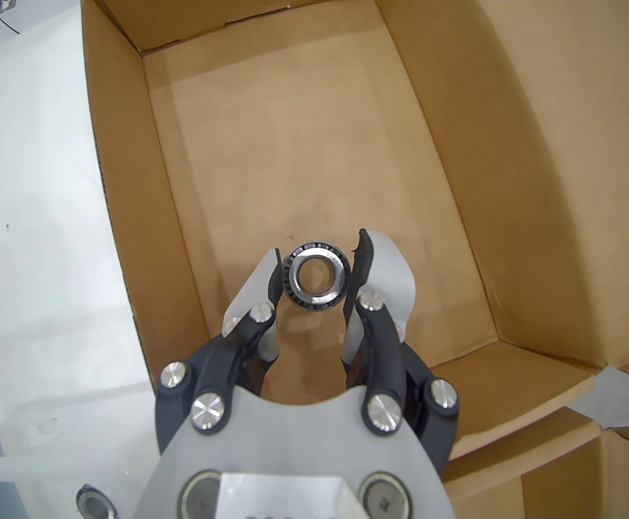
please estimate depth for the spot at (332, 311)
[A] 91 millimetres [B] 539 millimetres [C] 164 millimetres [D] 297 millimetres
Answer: C
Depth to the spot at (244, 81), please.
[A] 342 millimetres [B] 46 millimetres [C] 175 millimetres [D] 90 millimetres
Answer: C
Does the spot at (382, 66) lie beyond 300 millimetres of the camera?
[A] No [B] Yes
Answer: A
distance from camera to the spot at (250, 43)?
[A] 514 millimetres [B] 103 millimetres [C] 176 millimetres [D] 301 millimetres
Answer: C
